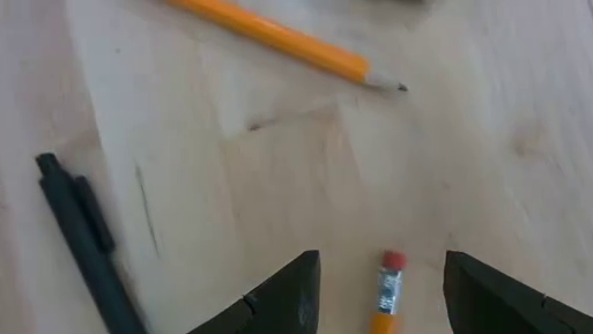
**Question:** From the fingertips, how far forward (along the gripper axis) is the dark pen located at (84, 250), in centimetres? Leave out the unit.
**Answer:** 2.2

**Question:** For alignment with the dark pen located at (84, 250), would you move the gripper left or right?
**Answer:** left

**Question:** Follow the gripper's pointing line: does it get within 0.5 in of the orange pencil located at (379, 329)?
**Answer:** No.

